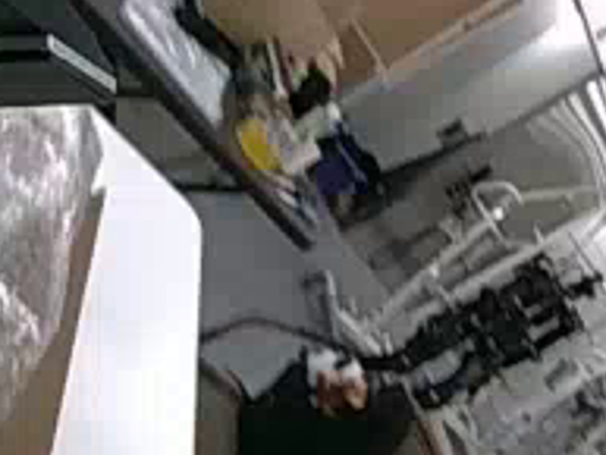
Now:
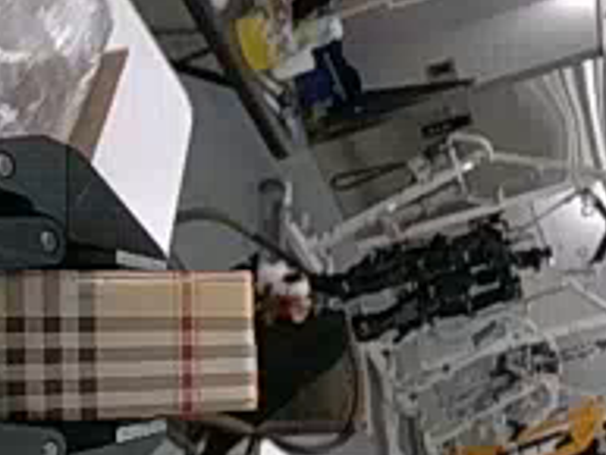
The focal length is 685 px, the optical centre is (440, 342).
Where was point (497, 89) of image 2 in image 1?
[510, 133]
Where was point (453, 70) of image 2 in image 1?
[463, 128]
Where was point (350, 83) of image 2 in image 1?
[368, 166]
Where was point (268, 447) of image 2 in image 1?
out of view
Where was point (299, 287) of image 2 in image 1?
[351, 370]
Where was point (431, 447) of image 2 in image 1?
out of view
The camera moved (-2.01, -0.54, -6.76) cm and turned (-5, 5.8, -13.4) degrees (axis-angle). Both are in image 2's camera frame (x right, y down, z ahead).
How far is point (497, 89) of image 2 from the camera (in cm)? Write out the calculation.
Match in image 1: (510, 133)
Lens distortion: small
Without the rotation = (510, 133) rotated by (5, -5.8, 13.4) degrees = (497, 83)
Parallax in y = 83 - 89 = -6 px, too small to triangulate
Estimated depth ≈ 488.6 cm
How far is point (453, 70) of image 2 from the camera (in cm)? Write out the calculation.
Match in image 1: (463, 128)
Lens distortion: small
Without the rotation = (463, 128) rotated by (5, -5.8, 13.4) degrees = (451, 65)
Parallax in y = 65 - 70 = -5 px, too small to triangulate
Estimated depth ≈ 524.6 cm
